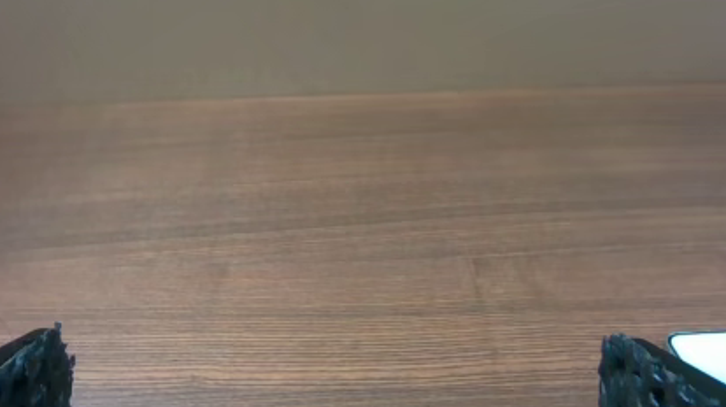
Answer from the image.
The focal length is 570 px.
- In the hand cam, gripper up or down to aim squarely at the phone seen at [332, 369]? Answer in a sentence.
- It has to go down to point at the phone seen at [332, 369].
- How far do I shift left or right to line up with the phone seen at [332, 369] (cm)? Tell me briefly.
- Just about 0.7 cm left.
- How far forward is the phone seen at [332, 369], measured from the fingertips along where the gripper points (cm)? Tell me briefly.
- Roughly 15.3 cm ahead of the tips.
